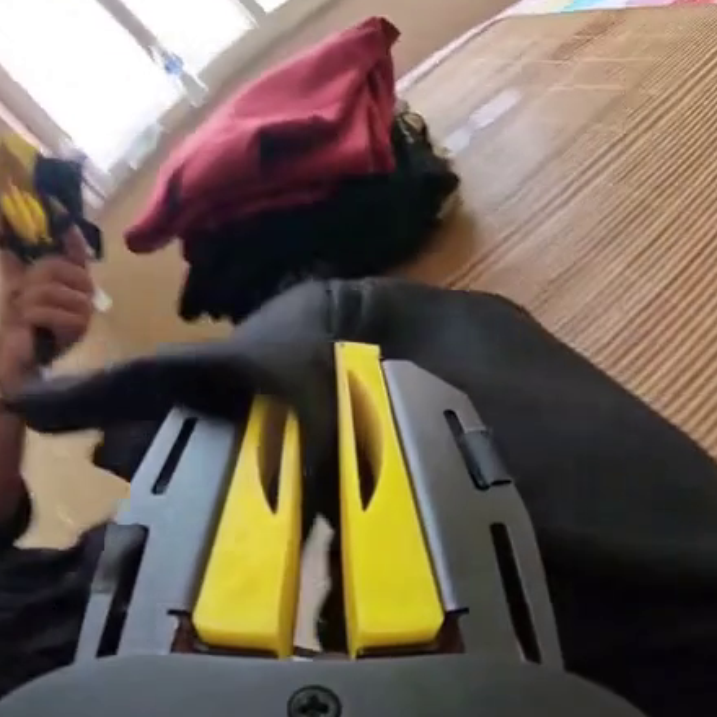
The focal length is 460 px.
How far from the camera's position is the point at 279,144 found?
1.315ft

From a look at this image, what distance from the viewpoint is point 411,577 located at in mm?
65

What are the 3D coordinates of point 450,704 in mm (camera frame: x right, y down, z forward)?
(12, 40, 45)

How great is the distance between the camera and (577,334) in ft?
1.038

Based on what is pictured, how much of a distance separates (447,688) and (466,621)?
0.014 meters

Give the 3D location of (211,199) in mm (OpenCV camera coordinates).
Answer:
(-146, -160, 429)

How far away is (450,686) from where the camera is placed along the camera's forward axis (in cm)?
4.6

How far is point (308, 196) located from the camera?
0.454 metres

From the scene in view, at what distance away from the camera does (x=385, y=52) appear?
1.522 ft

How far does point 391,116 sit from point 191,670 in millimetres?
495

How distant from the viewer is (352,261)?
50.2 cm

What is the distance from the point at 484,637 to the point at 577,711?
17mm

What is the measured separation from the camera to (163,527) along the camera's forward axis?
2.69 inches

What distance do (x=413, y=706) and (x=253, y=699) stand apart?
0.73 inches

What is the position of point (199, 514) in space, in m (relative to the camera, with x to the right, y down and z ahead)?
(-0.026, 0.026, 0.071)

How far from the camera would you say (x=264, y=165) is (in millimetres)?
409
